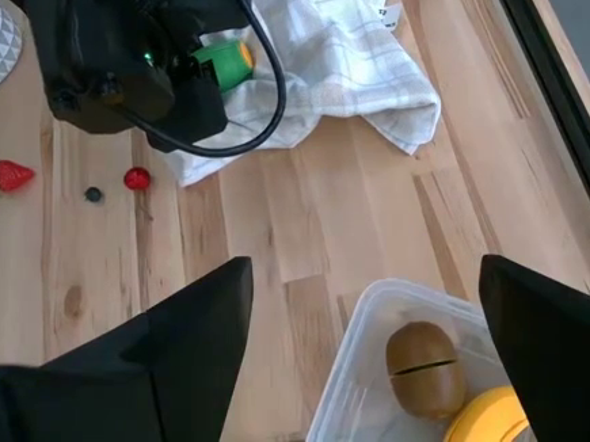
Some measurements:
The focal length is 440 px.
To line up with the brown kiwi-like ball at pixel (418, 359), the gripper must shift right.
Right now, the yellow banana at pixel (491, 418) is 0.255 m from the gripper tips.
Only counting the approach direction, the brown kiwi-like ball at pixel (418, 359) is forward of the fingertip plane by 0.151 m.
